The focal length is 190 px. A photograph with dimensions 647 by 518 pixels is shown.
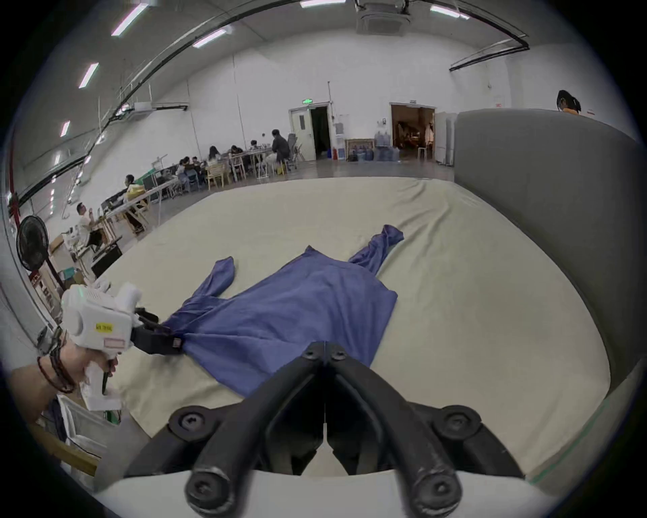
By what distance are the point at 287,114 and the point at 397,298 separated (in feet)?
24.187

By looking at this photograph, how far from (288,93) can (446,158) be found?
5.714m

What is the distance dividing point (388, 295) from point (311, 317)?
148 mm

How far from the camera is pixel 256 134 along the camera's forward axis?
19.380ft

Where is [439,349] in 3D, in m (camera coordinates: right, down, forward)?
(0.181, 0.140, 0.242)

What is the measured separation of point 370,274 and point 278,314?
0.203m

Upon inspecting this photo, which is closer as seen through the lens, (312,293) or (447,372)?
(447,372)

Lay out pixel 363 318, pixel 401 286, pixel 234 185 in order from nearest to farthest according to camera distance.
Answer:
pixel 363 318
pixel 401 286
pixel 234 185

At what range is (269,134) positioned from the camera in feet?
19.336

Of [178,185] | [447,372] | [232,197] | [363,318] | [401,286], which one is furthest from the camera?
[178,185]

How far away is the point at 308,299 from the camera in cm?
35.8

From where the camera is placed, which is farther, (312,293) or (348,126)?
(348,126)

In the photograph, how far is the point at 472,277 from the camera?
35.4 cm

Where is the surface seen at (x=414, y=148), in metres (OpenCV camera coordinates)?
(3.546, -4.302, 6.119)

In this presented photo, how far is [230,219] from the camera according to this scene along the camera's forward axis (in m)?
0.793

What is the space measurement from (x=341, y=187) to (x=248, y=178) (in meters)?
5.056

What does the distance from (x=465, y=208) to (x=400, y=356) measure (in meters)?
0.759

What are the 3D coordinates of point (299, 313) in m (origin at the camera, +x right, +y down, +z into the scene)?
(-0.043, 0.097, 0.332)

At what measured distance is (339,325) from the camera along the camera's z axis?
30.3cm

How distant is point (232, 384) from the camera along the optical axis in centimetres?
22.2

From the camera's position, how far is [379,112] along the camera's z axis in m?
5.035

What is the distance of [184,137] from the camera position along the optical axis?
232.54 inches

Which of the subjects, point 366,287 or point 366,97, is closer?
point 366,287
